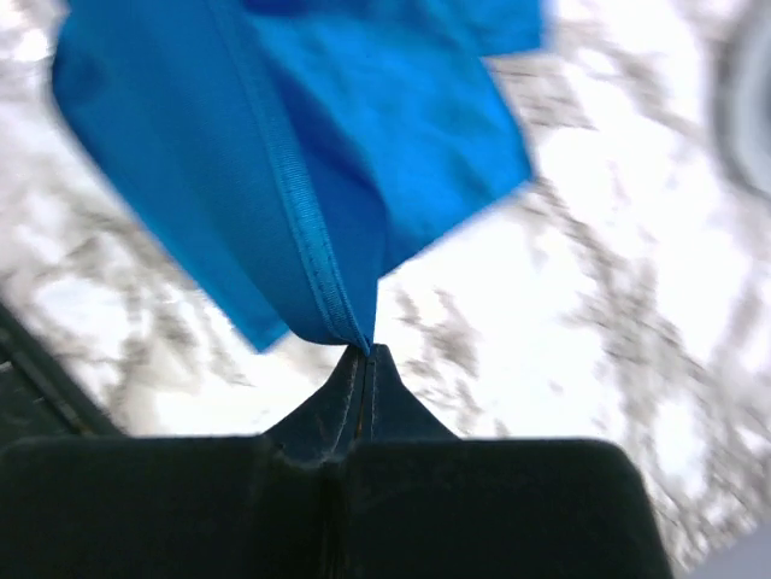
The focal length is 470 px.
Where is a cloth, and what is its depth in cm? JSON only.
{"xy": [190, 87], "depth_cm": 17.4}
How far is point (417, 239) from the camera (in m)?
0.29
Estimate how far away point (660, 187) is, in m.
0.33
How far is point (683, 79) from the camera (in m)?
0.31
